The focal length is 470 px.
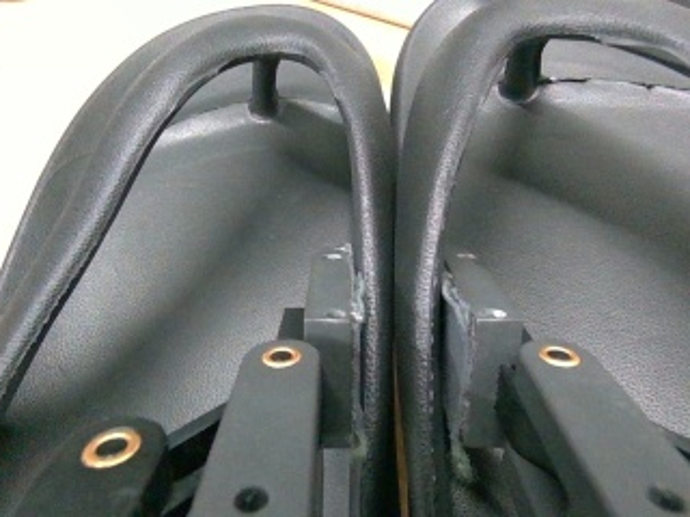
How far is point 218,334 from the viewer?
15.1 cm

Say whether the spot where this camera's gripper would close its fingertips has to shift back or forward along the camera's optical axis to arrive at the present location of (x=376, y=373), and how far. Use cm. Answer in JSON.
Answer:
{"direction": "back", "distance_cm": 2.9}

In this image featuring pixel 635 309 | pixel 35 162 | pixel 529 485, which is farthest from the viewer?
pixel 35 162

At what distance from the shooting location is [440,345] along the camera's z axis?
0.084 meters

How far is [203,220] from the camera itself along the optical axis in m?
0.171

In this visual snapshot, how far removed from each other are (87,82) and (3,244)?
11.6cm

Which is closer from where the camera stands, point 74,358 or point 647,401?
point 647,401

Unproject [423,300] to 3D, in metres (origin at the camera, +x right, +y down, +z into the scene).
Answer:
(0.014, 0.008, 0.085)

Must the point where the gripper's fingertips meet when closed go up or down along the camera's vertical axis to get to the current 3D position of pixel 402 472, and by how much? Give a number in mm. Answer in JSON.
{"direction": "down", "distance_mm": 34}

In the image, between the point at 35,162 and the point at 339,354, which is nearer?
the point at 339,354

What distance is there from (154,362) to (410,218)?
0.324 ft

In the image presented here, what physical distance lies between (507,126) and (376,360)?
12.2 cm

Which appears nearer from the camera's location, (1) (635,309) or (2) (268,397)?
(2) (268,397)

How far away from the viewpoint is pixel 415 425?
0.266 feet

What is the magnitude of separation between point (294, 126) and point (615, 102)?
4.74 inches

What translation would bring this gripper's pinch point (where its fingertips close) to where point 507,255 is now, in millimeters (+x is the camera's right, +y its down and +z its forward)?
(37, -7, 25)

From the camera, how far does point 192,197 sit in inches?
6.88

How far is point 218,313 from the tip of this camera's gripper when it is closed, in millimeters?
70

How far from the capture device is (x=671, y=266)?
0.441ft

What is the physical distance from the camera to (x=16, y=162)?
0.277 metres

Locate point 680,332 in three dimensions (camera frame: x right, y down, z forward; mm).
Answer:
(87, 19, 119)

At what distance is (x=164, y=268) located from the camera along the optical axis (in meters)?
0.166

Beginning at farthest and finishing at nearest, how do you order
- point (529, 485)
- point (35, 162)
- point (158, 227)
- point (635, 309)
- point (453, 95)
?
1. point (35, 162)
2. point (158, 227)
3. point (635, 309)
4. point (453, 95)
5. point (529, 485)

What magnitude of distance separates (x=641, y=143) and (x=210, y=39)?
0.479ft

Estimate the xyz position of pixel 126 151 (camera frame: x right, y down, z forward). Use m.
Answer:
(-0.051, -0.025, 0.109)

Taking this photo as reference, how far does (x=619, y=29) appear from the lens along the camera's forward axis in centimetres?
10.4
